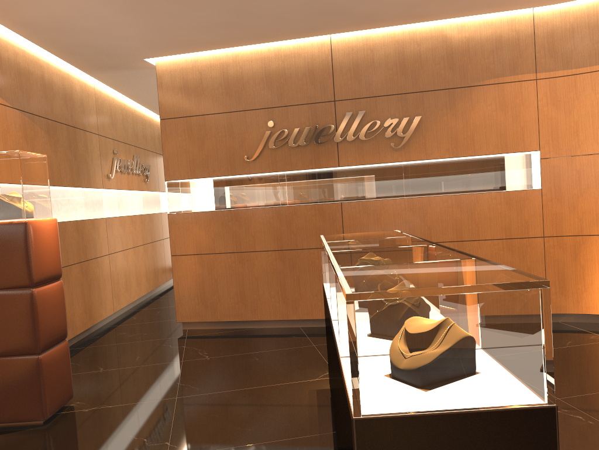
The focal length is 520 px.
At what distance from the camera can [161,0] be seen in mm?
4489

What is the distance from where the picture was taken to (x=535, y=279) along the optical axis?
1.55m

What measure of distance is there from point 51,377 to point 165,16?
3303 mm

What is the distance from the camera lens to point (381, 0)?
15.9 ft

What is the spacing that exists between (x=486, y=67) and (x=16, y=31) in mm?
4758

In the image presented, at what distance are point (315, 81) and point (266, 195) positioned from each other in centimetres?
142

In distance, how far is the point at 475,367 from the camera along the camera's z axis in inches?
60.4

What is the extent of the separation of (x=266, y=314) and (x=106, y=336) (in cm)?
201

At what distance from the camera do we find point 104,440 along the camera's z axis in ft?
11.3

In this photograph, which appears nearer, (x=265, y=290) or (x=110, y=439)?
(x=110, y=439)

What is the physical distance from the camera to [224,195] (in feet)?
20.4

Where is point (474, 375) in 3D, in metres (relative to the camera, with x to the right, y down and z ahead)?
(0.52, 0.45, 1.54)

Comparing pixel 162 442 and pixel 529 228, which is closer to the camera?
pixel 162 442

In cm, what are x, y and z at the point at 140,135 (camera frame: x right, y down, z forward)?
(-278, -156, 907)

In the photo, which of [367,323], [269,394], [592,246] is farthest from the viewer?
[592,246]

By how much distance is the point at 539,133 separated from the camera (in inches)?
216

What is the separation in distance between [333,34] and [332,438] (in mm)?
4342

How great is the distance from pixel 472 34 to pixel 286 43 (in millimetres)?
2049

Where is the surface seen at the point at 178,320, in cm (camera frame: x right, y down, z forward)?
(-150, 118, 642)

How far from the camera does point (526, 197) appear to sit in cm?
555

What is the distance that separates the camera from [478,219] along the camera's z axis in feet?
18.6

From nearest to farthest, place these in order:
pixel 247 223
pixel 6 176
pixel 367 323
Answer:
1. pixel 367 323
2. pixel 6 176
3. pixel 247 223

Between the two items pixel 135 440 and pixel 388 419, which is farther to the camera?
pixel 135 440
